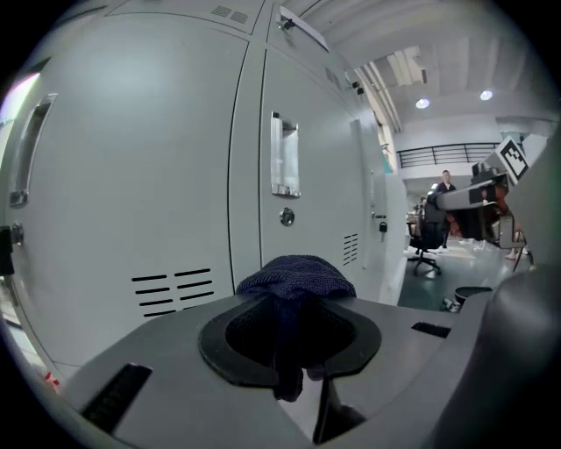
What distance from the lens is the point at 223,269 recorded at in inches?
4.44

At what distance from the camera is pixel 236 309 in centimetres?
6.1

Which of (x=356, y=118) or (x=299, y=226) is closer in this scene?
(x=299, y=226)

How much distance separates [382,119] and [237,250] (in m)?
6.131

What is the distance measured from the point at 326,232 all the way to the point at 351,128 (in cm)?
29.2

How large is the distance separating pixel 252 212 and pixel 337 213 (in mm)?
160

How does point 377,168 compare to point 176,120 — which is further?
point 377,168

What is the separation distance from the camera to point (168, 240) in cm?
8.5

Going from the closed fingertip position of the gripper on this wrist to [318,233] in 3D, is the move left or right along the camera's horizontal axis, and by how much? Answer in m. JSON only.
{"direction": "right", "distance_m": 0.046}

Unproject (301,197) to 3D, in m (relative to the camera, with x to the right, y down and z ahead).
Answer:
(0.024, -0.034, 0.170)

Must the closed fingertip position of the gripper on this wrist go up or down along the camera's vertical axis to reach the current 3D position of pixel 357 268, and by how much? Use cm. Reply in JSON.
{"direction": "down", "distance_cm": 6.0}

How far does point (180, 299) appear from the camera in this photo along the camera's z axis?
88 millimetres

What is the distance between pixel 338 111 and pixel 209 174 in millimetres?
321

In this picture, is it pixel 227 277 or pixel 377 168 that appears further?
pixel 377 168

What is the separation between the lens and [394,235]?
505 millimetres

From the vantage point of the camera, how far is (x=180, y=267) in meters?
0.090

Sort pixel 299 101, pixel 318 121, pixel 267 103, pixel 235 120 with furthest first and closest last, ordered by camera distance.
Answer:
1. pixel 318 121
2. pixel 299 101
3. pixel 267 103
4. pixel 235 120

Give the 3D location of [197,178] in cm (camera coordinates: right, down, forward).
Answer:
(-7.1, -3.8, 9.6)

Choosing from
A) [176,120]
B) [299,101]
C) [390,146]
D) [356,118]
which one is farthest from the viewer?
[390,146]

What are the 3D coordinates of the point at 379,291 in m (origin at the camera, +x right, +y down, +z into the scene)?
(0.459, 0.321, 0.508)

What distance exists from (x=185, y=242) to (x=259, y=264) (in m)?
0.074

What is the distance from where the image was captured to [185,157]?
0.290 feet

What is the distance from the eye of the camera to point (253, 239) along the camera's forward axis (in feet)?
0.430

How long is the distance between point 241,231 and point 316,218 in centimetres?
11.1

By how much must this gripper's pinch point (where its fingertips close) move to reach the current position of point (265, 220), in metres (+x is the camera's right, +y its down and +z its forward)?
(-0.026, -0.057, 0.028)

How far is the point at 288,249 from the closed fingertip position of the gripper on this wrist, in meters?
0.055

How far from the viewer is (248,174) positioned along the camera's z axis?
0.124 m
